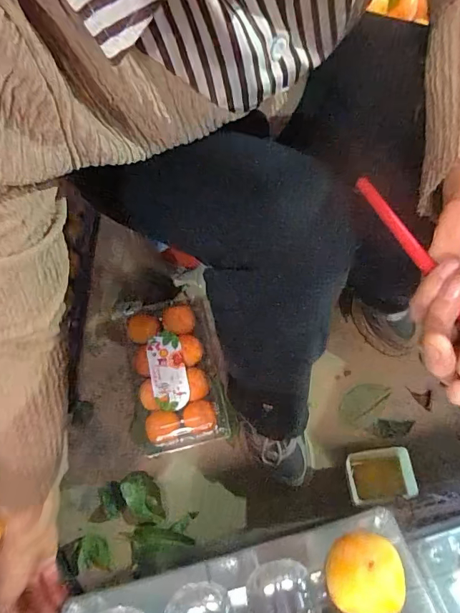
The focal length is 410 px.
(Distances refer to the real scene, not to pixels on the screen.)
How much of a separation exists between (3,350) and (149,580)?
22.1 cm

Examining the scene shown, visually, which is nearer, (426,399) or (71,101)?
(71,101)

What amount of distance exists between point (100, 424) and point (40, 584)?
0.910 feet

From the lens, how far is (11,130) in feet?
0.717

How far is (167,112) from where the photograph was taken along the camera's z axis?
0.285m

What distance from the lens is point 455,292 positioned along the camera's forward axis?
229 mm

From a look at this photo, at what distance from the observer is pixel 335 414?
690 millimetres

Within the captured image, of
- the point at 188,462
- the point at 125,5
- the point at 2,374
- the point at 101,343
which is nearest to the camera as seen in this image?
the point at 125,5

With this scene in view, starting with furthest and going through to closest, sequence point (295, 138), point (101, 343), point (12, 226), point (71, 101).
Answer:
point (101, 343)
point (295, 138)
point (12, 226)
point (71, 101)

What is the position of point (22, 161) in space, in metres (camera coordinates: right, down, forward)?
(-0.110, -0.075, 0.231)

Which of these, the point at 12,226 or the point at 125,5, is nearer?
the point at 125,5

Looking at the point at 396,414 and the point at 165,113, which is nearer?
the point at 165,113

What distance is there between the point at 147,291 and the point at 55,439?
0.424m

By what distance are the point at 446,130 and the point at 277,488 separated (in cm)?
56.7

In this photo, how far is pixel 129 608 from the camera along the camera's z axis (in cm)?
28.3

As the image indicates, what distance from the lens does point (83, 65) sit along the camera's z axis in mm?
228

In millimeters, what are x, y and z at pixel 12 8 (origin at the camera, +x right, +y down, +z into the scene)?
(-87, -117, 182)

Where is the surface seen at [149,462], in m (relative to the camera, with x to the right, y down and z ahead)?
(-0.136, 0.268, 0.669)

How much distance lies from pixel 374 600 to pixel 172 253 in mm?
624

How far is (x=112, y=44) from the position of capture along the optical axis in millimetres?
204

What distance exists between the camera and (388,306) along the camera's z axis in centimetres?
69.3

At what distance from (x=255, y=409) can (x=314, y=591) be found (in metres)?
0.254

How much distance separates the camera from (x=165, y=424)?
65.8 centimetres
